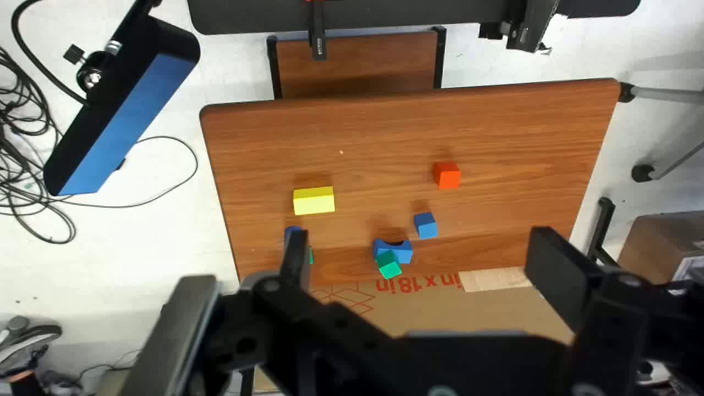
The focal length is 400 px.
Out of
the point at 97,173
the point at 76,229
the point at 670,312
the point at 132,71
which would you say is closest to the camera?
the point at 670,312

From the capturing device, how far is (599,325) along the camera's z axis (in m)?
0.089

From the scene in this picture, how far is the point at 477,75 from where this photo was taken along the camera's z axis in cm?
130.5

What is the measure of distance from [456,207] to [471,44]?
30.78 inches

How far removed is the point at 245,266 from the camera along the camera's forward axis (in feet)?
2.306

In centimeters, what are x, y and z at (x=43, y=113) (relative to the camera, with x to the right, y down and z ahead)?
(-96.1, -26.8, 125.6)

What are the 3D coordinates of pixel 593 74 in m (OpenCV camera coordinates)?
(0.793, -0.411, 1.332)

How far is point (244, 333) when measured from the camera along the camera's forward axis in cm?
11.1

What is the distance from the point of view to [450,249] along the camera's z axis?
72.2 cm

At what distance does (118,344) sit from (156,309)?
12.82 inches

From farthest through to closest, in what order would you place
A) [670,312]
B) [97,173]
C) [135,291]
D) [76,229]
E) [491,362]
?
[135,291] > [76,229] > [97,173] > [670,312] > [491,362]

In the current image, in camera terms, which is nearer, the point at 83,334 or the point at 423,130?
the point at 423,130

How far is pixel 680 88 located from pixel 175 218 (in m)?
1.857

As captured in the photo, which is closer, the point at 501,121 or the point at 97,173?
the point at 97,173

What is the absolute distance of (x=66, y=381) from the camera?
6.710 ft

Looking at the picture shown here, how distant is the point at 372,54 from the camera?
1.060 meters

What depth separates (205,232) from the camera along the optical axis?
158.9 centimetres

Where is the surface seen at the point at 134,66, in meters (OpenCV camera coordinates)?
(-0.144, -0.087, 0.266)

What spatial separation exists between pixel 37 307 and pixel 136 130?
1.946 meters

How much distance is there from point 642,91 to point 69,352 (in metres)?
2.600

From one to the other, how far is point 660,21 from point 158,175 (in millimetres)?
1714

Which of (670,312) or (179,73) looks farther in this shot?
(179,73)

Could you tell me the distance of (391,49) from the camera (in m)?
1.075
